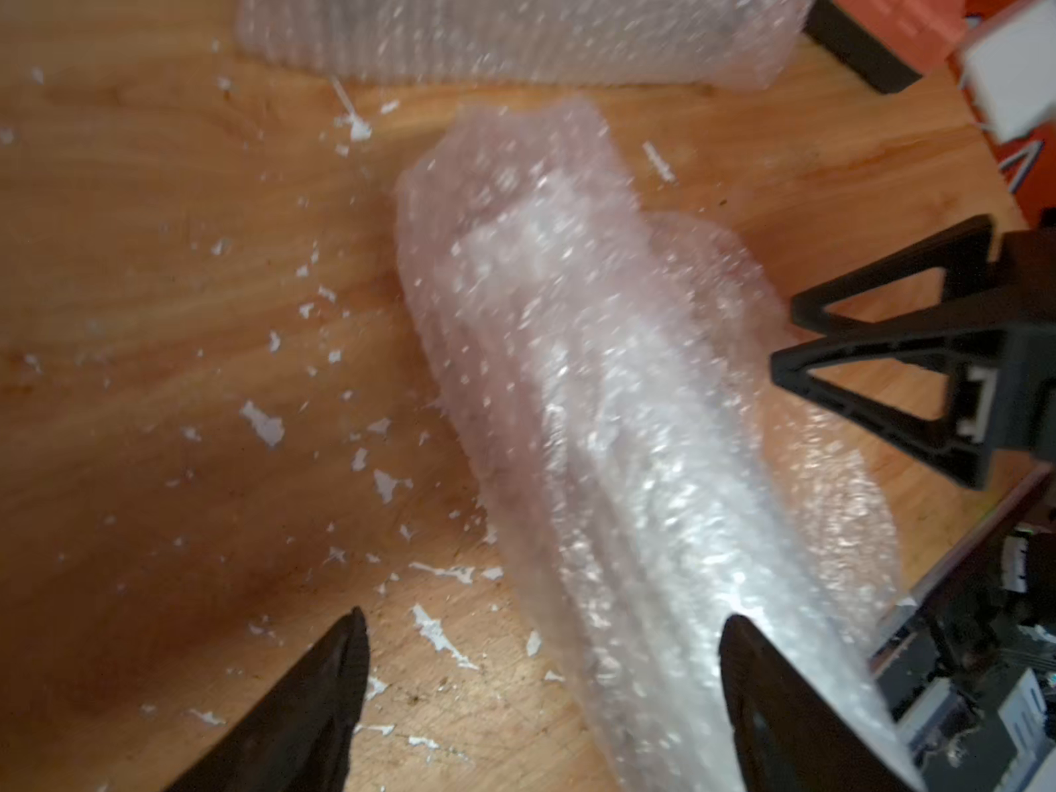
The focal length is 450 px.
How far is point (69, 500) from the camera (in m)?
0.157
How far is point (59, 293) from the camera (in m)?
0.167
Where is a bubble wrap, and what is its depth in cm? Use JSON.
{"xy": [724, 42], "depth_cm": 23.5}
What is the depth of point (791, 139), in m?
0.324
